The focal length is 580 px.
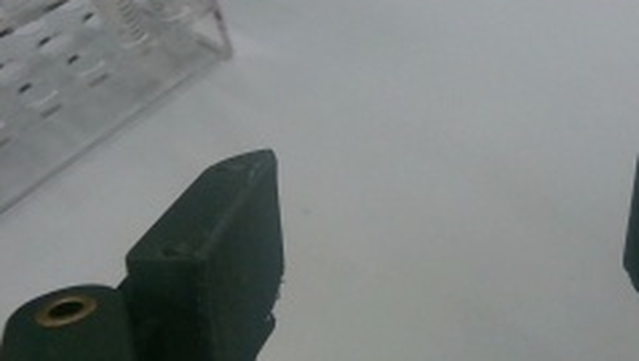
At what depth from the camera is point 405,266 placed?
216 mm

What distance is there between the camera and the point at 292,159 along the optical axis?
0.857 feet

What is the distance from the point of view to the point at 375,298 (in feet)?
0.686

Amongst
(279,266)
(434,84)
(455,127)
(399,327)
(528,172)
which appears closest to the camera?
(279,266)

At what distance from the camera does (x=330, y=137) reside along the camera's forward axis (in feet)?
0.874

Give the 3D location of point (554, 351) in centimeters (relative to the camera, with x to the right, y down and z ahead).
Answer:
(7.8, 5.7, 18.2)

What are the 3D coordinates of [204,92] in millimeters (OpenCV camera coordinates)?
(-55, -43, 301)

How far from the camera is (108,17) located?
27.1 cm

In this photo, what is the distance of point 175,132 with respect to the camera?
0.285 meters

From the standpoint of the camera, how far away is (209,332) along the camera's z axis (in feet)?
0.246

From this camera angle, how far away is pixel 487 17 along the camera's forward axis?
305 mm

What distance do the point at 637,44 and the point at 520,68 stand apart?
6.3 centimetres

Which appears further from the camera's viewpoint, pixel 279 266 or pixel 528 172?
pixel 528 172

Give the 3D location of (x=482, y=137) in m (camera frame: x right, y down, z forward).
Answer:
(0.072, -0.019, 0.250)

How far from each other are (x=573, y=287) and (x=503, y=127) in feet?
0.277

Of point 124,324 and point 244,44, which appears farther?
point 244,44

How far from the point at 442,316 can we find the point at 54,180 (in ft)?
0.596

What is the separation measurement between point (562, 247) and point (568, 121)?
0.225ft

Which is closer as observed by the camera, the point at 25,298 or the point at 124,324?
the point at 124,324

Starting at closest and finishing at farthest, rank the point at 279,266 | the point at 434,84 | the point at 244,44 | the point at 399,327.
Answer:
1. the point at 279,266
2. the point at 399,327
3. the point at 434,84
4. the point at 244,44

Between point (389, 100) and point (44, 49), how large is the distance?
0.497ft

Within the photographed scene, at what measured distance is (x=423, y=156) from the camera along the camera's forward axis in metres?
0.249

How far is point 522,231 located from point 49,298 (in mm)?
178
